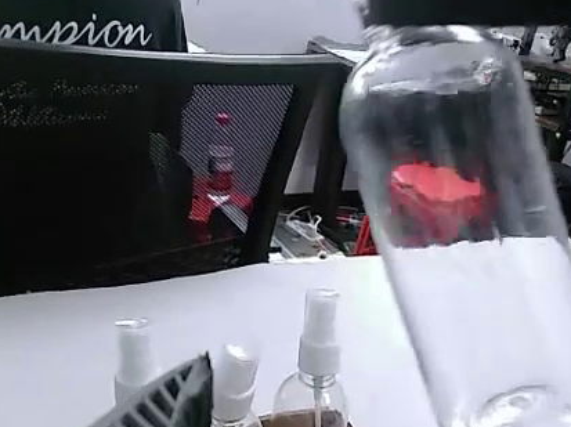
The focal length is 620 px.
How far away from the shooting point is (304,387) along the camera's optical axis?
32.4cm

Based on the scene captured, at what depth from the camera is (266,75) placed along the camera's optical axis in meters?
0.683

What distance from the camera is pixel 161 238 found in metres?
0.736

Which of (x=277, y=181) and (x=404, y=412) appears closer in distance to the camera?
(x=404, y=412)

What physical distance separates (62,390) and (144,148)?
0.985ft

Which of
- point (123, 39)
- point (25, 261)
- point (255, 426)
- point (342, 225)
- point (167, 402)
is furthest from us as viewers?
point (342, 225)

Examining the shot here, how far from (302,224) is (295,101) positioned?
1.862 m

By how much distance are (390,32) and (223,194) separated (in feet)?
2.036

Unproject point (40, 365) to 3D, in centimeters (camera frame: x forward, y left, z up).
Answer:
(46.2, 18.6, -11.5)

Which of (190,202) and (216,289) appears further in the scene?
(190,202)

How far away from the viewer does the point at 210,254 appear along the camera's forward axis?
775mm

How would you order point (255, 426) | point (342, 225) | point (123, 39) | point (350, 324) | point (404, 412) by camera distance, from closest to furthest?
point (255, 426) → point (404, 412) → point (350, 324) → point (123, 39) → point (342, 225)

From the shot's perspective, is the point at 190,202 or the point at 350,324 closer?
the point at 350,324

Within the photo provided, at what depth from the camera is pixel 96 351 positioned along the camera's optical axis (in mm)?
486

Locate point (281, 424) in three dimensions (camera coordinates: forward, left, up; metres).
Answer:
(0.340, 0.002, -0.117)

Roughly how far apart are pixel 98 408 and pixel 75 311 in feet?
0.413

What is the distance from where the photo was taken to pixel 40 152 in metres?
0.632

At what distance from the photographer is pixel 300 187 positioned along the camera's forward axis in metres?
2.529

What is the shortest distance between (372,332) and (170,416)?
478 mm

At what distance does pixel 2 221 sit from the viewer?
0.664 meters

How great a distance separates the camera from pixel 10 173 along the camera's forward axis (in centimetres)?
63.5

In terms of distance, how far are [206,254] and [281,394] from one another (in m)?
0.447

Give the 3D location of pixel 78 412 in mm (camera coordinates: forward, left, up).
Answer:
(422, 144, -138)
